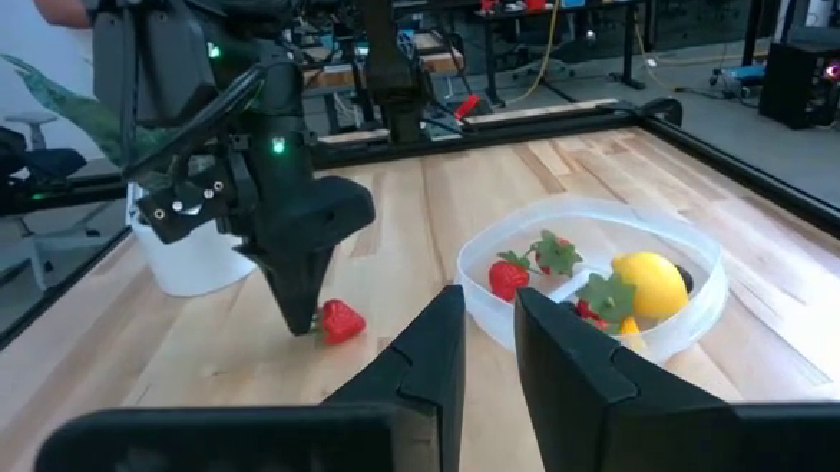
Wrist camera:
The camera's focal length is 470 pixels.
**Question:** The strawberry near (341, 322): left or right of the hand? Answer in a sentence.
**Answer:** To bring the tool in line with the strawberry near (341, 322), nudge it left.

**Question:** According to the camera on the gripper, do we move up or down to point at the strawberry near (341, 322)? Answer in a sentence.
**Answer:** Pointing the TCP at the strawberry near (341, 322) means moving it in the image down.

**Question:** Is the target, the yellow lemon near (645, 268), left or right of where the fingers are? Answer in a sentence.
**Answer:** To bring the tool in line with the yellow lemon near (645, 268), nudge it right.

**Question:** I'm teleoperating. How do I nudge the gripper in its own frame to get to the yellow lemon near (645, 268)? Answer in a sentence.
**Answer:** In the tool frame, the offset from the fingertips to the yellow lemon near (645, 268) is 11.8 centimeters to the right, 8.3 centimeters down and 19.4 centimeters forward.

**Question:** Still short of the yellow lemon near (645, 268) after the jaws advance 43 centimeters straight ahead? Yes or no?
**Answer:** no

